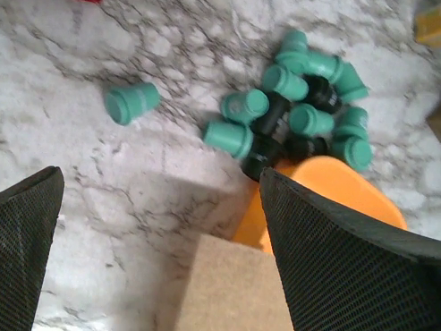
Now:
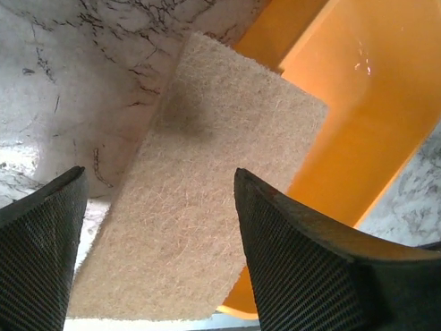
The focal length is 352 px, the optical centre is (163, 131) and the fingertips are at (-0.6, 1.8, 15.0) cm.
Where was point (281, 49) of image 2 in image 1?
[260, 231]
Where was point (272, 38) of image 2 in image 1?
[256, 222]
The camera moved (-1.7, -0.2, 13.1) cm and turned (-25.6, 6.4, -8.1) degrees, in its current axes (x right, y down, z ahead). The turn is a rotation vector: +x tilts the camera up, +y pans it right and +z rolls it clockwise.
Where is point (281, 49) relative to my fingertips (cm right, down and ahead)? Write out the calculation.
In image 1: (260, 231)
Lens distortion: small
Corrected for the turn = (260, 231) rotated by (25.6, -6.4, 8.1) degrees = (213, 80)
Shift in x = 213 - 281 = -68 px
Pixels from centre = 213 - 163 = 50 px
Depth = (focal length * move right - pixels from centre * move ahead) / shift = (352 * (-1.7) - 50 * 13.1) / (-68) = (-598.4 - 655) / (-68) = -1253.4 / (-68) = 18.4 cm
Right of the camera = (x - centre x) * depth / focal length = (281 - 163) * 18.4 / 352 = 6.2 cm
Down from the camera = (y - centre y) * depth / focal length = (49 - 131) * 18.4 / 352 = -4.3 cm
From the fingertips = (right, down, depth) - fingertips = (6.2, -4.3, 18.4) - (-0.6, 1.8, 15.0) = (6.8, -6.1, 3.4) cm
Would the fingertips close on that exact spot? no
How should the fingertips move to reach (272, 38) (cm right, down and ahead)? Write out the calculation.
In image 1: (256, 222)
Lens distortion: small
Corrected for the turn = (256, 222) rotated by (25.6, -6.4, 8.1) degrees = (211, 71)
Shift in x = 211 - 272 = -61 px
Pixels from centre = 211 - 163 = 48 px
Depth = (focal length * move right - pixels from centre * move ahead) / shift = (352 * (-1.7) - 48 * 13.1) / (-61) = (-598.4 - 628.8) / (-61) = -1227.2 / (-61) = 20.1 cm
Right of the camera = (x - centre x) * depth / focal length = (272 - 163) * 20.1 / 352 = 6.2 cm
Down from the camera = (y - centre y) * depth / focal length = (38 - 131) * 20.1 / 352 = -5.3 cm
From the fingertips = (right, down, depth) - fingertips = (6.2, -5.3, 20.1) - (-0.6, 1.8, 15.0) = (6.8, -7.1, 5.1) cm
Would the fingertips close on that exact spot? no
